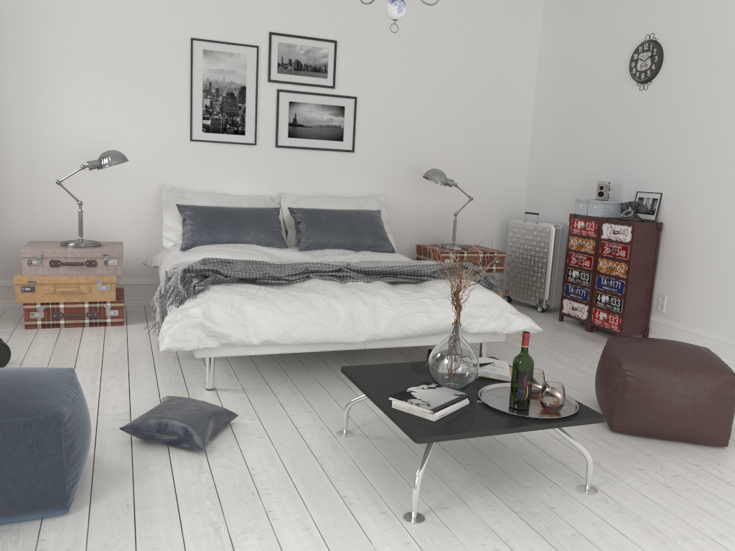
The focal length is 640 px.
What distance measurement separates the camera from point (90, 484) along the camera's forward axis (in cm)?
236

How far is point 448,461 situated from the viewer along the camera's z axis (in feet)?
8.86

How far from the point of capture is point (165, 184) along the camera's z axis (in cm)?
515

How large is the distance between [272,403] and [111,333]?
1740 millimetres

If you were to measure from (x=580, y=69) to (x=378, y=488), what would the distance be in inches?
181

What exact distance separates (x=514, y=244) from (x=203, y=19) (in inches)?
133

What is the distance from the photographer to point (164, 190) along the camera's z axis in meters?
5.10

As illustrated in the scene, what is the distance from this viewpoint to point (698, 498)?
2.50 m

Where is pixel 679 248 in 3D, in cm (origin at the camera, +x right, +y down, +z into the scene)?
(230, -20, 470)

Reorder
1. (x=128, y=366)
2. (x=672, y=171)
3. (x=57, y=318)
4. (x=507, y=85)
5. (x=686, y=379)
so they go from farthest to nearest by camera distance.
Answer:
(x=507, y=85) > (x=672, y=171) > (x=57, y=318) > (x=128, y=366) > (x=686, y=379)

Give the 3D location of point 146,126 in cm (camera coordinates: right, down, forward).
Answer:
(-177, -119, 509)

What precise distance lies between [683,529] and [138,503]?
76.2 inches

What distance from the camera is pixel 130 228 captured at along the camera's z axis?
5.18 m

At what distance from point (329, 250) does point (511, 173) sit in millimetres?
2335

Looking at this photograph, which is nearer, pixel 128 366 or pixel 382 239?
pixel 128 366

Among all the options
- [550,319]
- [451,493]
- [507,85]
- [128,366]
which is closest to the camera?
[451,493]

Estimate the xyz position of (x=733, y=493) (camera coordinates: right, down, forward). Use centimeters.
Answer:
(146, 88, 255)

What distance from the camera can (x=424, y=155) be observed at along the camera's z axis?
600 centimetres

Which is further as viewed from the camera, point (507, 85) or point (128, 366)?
point (507, 85)

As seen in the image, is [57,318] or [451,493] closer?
[451,493]

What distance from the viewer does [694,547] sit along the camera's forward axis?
216 cm

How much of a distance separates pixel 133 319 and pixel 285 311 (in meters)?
1.98

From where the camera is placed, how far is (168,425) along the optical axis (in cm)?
268
